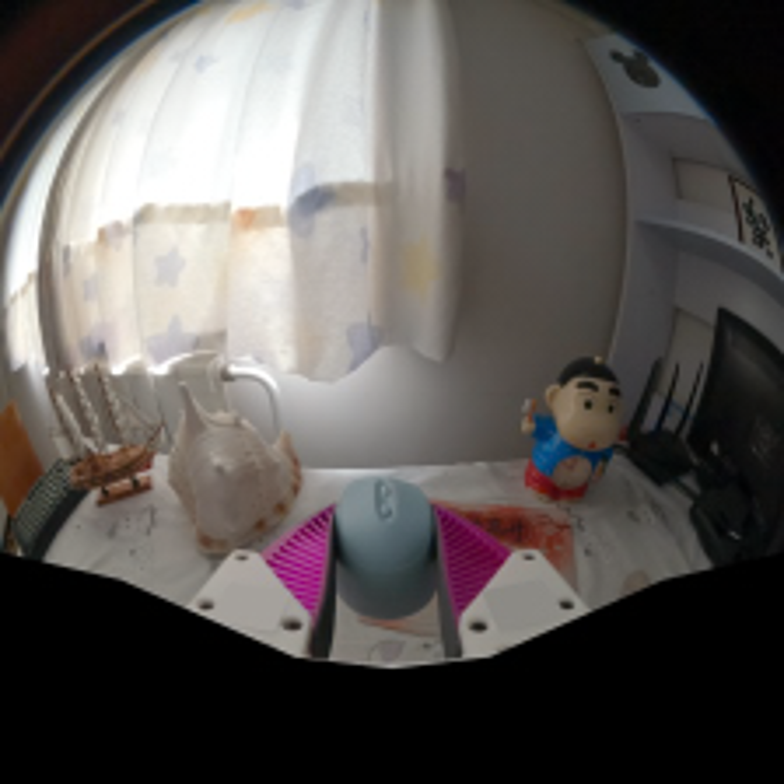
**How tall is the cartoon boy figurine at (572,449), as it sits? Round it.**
It's 8 inches tall.

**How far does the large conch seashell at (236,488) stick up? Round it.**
It stands 6 inches high.

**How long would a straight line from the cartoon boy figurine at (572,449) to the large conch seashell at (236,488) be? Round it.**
The distance is about 17 inches.

